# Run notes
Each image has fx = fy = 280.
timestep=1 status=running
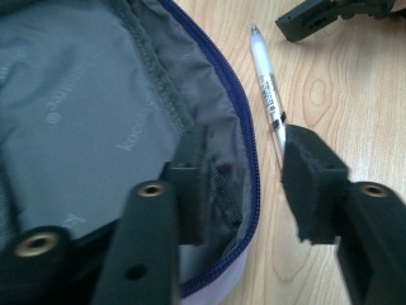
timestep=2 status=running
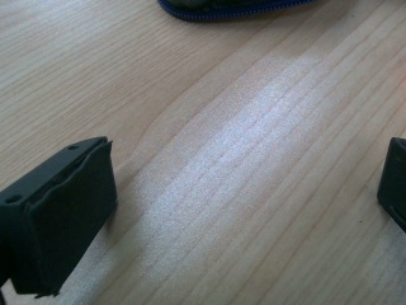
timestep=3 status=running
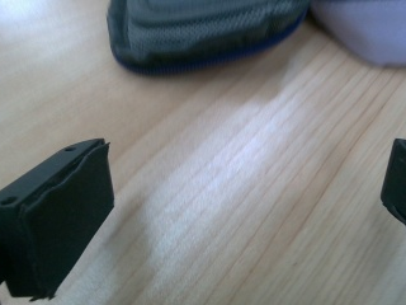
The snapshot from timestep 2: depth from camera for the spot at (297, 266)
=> 8.6 cm
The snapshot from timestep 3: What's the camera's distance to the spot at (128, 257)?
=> 10.4 cm
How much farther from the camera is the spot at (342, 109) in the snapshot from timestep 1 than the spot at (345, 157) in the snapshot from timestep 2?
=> 8.8 cm
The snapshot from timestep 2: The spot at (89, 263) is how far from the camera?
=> 9.3 cm
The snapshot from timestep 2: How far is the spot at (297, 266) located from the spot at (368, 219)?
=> 3.0 cm
